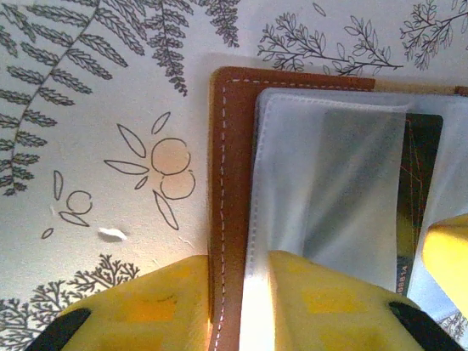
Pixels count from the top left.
Question: What's the distance between the gripper's fingertips and the brown leather cover at pixel column 229, row 155 in cm?
Answer: 3.2 centimeters

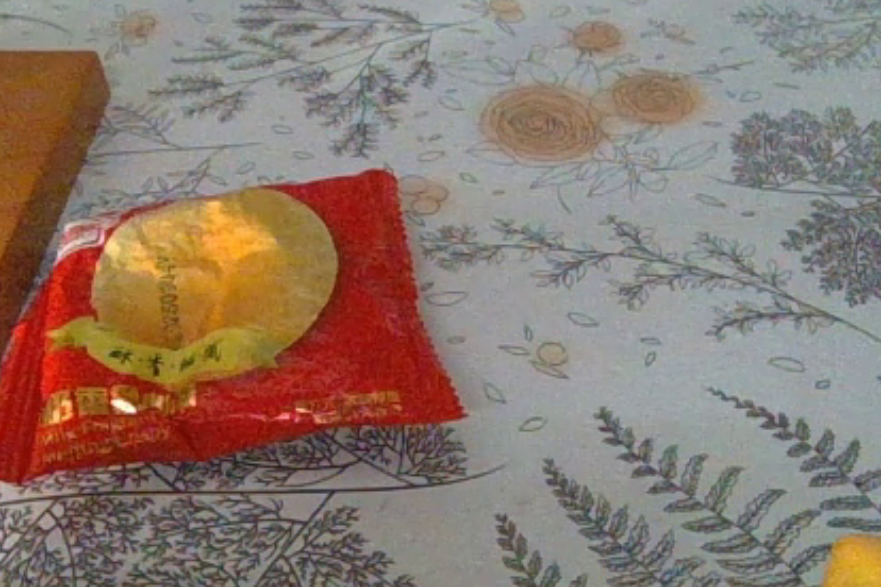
Question: What's the distance between the gripper's fingertips and the small red-and-yellow foil packet at pixel column 213, row 326 in cm?
Answer: 11.1 centimeters

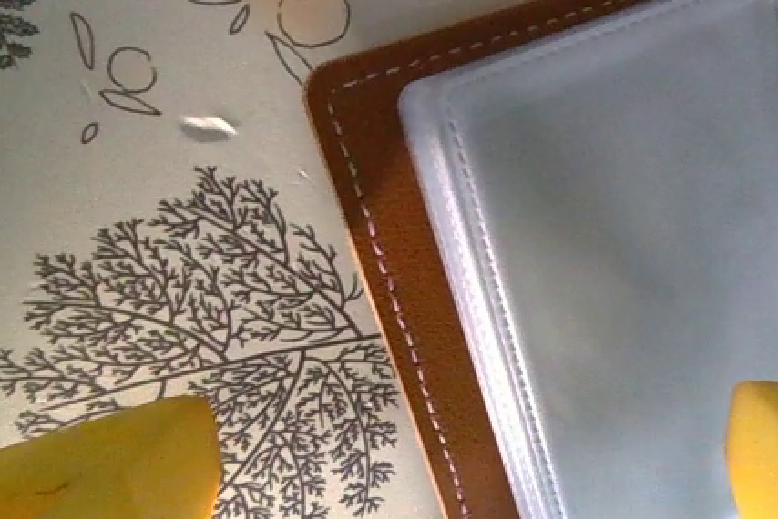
Question: What's the distance between the gripper's fingertips and the card holder at pixel column 634, row 275 in cm?
Answer: 3.2 centimeters

